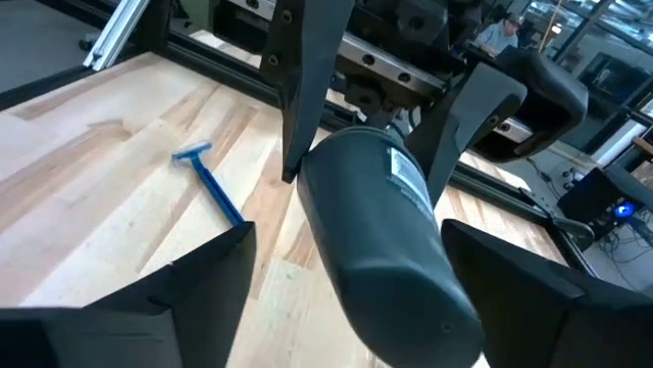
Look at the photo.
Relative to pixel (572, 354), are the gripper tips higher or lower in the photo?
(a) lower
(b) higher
b
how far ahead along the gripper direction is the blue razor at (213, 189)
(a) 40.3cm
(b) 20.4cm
b
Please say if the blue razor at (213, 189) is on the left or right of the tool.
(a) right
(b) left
b
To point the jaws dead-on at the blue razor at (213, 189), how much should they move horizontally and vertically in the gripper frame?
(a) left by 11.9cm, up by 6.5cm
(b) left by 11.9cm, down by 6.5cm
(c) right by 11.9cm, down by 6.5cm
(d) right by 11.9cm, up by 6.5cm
b
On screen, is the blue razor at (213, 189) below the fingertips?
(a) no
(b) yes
a
